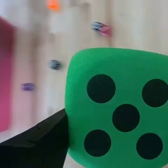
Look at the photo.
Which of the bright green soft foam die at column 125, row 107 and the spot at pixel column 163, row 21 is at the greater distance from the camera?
spot at pixel column 163, row 21
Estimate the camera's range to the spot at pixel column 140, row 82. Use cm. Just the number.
8.2
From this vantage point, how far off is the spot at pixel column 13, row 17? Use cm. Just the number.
37.0
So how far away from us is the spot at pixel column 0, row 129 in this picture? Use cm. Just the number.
32.0
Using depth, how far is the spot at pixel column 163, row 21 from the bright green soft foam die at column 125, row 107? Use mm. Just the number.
190
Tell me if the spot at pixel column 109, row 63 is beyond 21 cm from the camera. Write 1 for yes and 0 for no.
0
